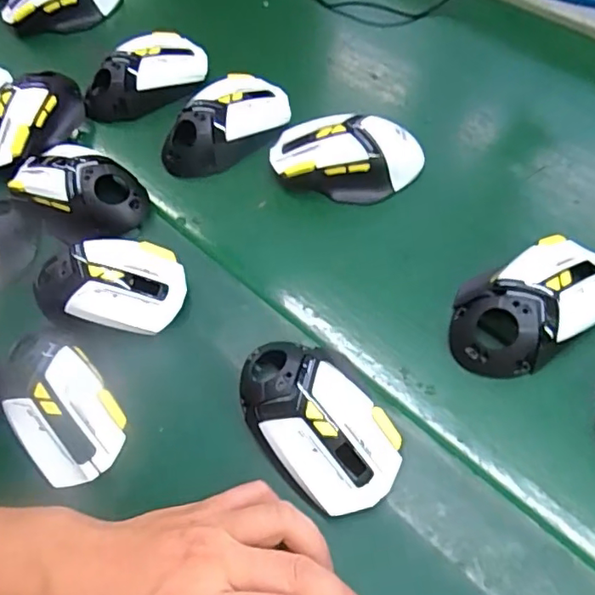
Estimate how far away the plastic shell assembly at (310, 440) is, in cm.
33.7
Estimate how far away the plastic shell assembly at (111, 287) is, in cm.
39.6
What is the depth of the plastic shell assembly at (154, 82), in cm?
51.3
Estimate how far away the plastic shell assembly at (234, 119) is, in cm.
47.1
